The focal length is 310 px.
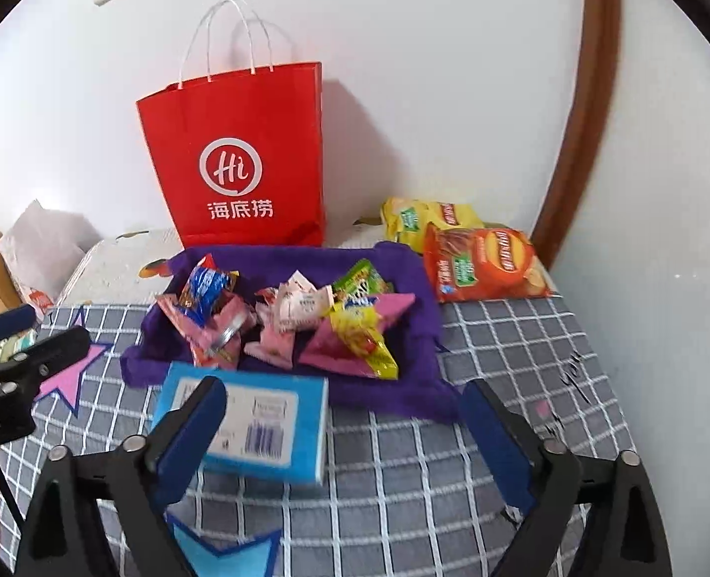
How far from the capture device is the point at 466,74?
14.81 inches

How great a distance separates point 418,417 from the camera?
28.5cm

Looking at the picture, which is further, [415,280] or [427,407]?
[415,280]

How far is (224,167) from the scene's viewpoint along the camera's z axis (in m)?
0.34

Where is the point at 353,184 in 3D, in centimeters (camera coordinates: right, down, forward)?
(-0.1, -17.9, 50.9)

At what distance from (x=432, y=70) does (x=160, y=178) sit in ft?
1.40

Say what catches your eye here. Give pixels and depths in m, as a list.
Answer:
- light blue box (259,420): 0.222 m
- red paper bag (244,156): 0.332 m
- purple cloth (418,336): 0.324 m

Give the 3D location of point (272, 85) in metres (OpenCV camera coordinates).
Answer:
(-0.088, -0.224, 0.275)

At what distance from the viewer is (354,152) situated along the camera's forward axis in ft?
1.54

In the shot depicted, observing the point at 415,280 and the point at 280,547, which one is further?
the point at 415,280

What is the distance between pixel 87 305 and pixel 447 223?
1.971 feet

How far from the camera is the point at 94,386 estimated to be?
10.70 inches

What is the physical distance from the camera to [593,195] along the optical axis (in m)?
0.44

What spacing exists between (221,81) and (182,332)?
0.30 meters

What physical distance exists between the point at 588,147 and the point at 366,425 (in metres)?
0.60

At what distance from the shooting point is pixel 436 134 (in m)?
0.45

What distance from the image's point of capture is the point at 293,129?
12.45 inches

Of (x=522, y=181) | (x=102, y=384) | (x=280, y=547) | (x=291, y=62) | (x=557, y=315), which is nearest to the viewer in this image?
(x=280, y=547)
